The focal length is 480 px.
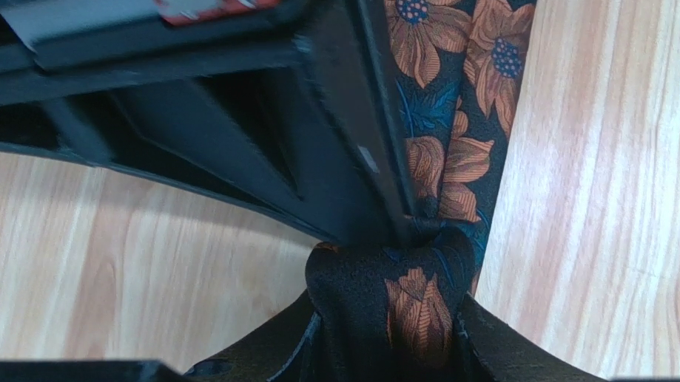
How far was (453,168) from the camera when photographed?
0.472 ft

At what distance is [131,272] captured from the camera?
0.535 ft

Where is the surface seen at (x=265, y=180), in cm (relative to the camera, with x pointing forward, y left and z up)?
(11.4, 1.7, 0.2)

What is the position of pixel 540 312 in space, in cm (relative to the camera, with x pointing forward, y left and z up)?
(14.9, -6.5, -4.0)

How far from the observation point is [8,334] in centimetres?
16.5

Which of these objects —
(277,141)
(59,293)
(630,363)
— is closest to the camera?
(277,141)

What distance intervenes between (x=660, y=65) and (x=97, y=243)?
197 mm

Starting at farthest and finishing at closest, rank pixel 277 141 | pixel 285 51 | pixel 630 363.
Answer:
pixel 630 363
pixel 277 141
pixel 285 51

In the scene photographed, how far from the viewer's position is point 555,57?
0.157 m

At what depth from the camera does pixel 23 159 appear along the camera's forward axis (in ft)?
0.559

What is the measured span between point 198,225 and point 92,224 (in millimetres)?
35

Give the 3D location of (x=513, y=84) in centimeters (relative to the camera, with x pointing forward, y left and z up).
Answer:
(15.0, -5.6, 3.4)

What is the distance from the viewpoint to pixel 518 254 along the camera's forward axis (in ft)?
0.497

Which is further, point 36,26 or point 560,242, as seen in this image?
point 560,242

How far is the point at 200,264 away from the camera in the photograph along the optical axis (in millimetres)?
161

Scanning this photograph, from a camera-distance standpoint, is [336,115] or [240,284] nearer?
[336,115]

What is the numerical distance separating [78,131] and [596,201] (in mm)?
146

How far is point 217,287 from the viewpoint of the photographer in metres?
0.160

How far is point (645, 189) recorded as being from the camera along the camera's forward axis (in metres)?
0.149

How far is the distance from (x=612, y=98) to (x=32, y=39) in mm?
157

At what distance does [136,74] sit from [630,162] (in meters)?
0.147

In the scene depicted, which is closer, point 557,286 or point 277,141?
point 277,141
